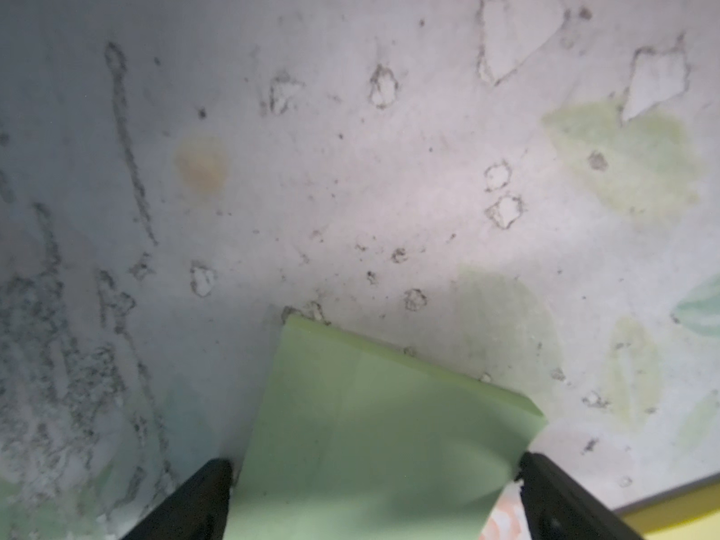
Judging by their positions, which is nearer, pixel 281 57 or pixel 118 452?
pixel 281 57

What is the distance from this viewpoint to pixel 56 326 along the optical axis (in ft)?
0.29

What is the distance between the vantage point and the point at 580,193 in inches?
3.00

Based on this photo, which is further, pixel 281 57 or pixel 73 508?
pixel 73 508

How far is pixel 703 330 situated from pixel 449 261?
0.08 meters

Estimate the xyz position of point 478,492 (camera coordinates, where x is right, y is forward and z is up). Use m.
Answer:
(0.035, 0.084, -0.062)

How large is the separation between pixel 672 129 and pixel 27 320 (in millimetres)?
175

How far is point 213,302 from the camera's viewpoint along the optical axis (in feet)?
0.28

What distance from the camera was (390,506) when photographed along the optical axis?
8.5 cm

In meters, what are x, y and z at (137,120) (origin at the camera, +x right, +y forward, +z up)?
(-0.053, 0.077, 0.033)

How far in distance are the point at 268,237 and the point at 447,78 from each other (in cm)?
5.7

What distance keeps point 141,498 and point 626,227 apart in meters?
0.16

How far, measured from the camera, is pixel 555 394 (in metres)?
0.09

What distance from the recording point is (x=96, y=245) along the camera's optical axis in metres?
0.08

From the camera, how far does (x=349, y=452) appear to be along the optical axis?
83 mm

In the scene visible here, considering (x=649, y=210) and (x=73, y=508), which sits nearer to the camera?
(x=649, y=210)

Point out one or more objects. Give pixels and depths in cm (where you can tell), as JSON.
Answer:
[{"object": "green sticky note", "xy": [374, 397]}, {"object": "bench", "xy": [325, 187], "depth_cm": 7.9}]

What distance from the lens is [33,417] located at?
0.09m
